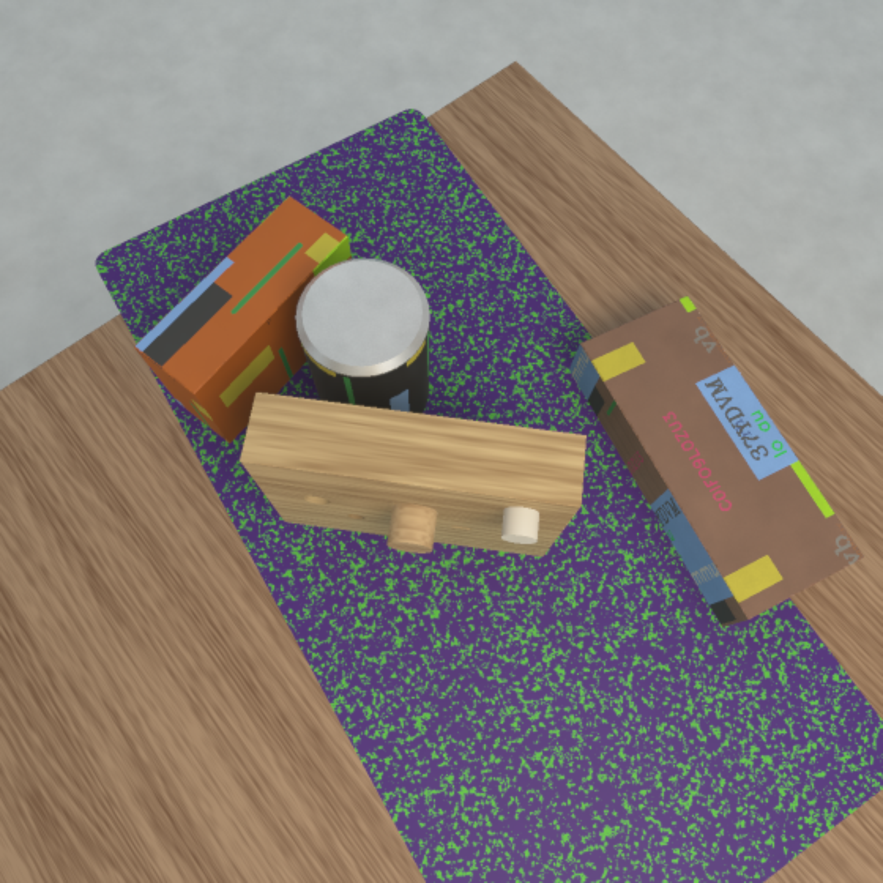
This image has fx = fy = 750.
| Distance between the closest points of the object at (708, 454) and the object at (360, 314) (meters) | 0.10 |
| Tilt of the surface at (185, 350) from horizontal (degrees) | 0 |
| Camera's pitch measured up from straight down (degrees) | 20 |
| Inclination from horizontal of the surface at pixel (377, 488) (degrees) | 90 |
